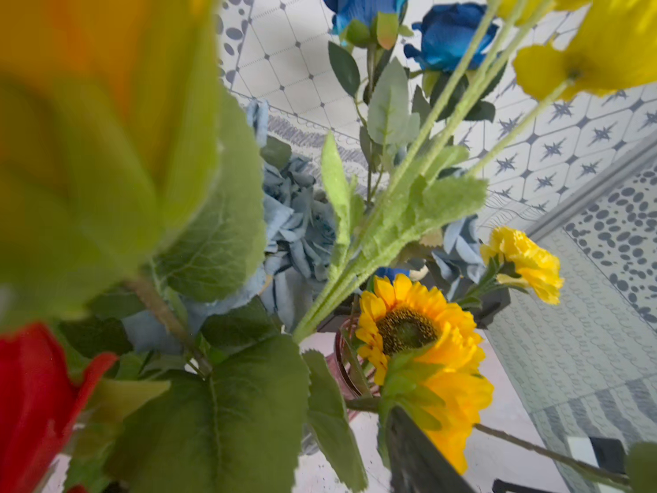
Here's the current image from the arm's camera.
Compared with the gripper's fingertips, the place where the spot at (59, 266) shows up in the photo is higher.
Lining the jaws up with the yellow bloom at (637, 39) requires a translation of 143 mm right and 108 mm up.
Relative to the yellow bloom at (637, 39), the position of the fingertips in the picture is lower.
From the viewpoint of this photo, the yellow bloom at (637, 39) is 120 mm away.
